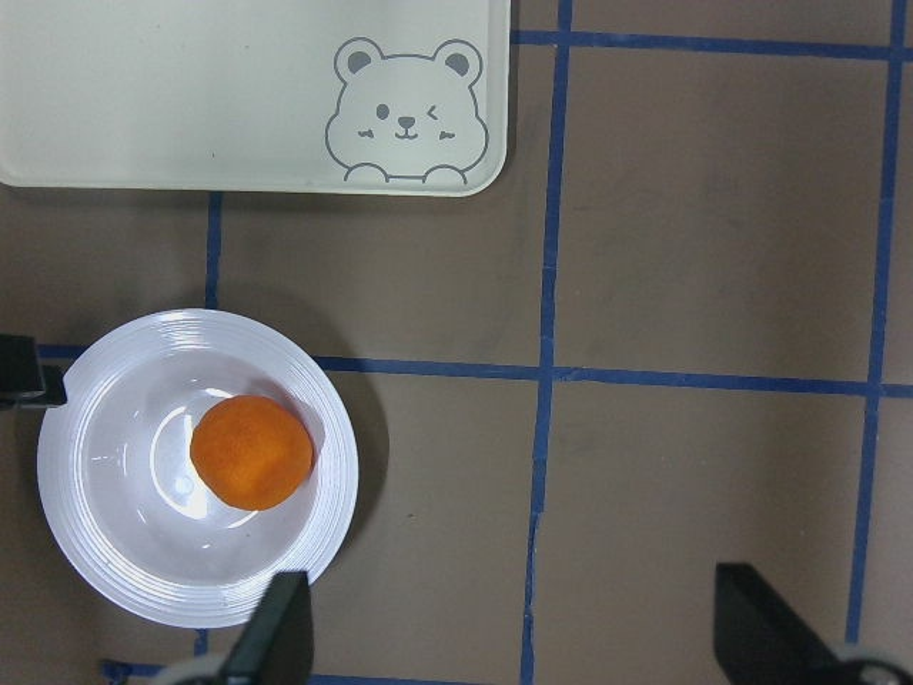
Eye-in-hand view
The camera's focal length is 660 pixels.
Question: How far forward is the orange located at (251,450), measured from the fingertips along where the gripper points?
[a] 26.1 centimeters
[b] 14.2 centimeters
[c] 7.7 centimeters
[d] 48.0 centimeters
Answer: a

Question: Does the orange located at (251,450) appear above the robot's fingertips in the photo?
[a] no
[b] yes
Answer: b

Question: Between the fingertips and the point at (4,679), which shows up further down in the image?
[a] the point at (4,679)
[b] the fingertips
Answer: a

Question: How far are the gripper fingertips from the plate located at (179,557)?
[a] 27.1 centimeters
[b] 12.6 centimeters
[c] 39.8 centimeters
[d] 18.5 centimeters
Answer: c

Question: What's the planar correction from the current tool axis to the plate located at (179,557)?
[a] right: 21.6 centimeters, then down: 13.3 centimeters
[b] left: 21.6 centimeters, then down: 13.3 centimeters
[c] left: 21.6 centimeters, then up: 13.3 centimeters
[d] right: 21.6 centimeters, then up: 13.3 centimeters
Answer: b

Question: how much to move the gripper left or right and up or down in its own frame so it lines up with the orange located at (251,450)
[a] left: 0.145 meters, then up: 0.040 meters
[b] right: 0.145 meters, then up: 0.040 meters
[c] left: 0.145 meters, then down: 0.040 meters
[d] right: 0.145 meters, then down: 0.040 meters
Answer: c

